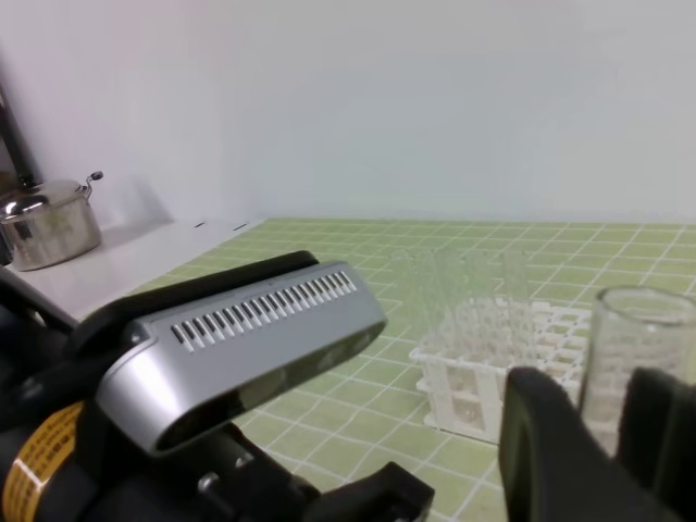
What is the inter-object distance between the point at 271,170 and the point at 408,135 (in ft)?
1.066

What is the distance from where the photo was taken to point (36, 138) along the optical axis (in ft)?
5.812

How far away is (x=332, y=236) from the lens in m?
1.075

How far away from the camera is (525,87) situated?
0.840 meters

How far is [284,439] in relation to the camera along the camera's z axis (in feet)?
1.859

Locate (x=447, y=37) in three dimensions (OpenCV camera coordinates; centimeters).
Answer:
(14.6, -32.0, 87.8)

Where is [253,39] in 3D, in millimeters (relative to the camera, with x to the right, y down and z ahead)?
(-137, -399, 1105)

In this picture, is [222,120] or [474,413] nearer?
[474,413]

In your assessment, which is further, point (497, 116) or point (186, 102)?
point (186, 102)

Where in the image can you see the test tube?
(634, 353)

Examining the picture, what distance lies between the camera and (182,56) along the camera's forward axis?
1.241 meters

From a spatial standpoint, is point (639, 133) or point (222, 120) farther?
point (222, 120)

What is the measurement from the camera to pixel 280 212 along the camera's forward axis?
125.4 cm

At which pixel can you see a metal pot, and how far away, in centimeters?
(50, 224), 139.9 centimeters

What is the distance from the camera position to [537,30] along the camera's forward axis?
799mm

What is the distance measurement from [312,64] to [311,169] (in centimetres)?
17.9

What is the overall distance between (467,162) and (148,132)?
0.775 m

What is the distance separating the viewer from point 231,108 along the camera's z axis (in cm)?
121.7

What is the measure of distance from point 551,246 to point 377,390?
34.3 centimetres
